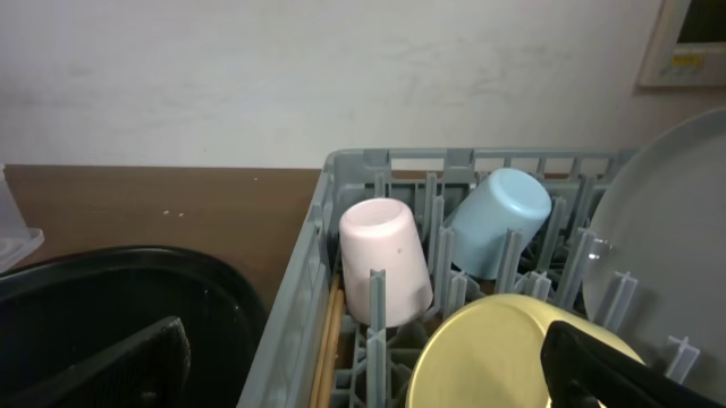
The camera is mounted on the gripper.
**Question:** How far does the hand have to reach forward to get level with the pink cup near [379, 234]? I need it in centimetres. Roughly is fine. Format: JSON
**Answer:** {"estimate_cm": 16}

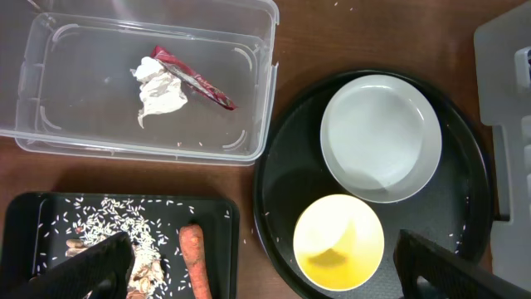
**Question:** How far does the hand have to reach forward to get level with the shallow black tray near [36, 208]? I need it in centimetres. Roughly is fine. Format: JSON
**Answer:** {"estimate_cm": 20}

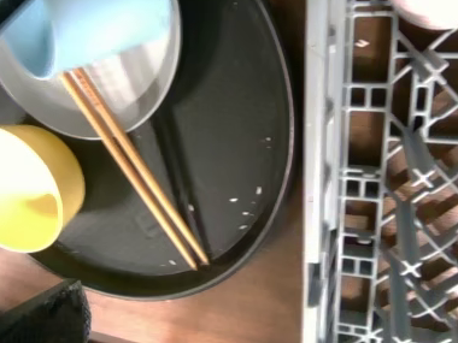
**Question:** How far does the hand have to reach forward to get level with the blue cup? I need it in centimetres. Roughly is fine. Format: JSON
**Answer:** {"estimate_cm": 17}

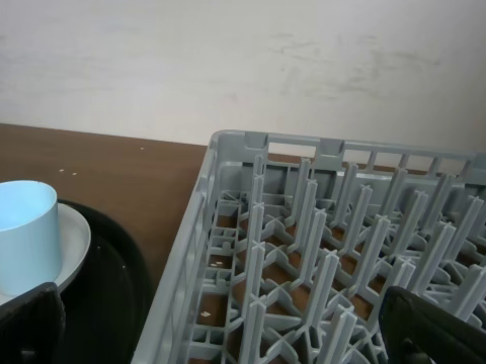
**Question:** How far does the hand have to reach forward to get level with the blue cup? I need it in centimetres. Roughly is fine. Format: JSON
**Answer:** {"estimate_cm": 19}

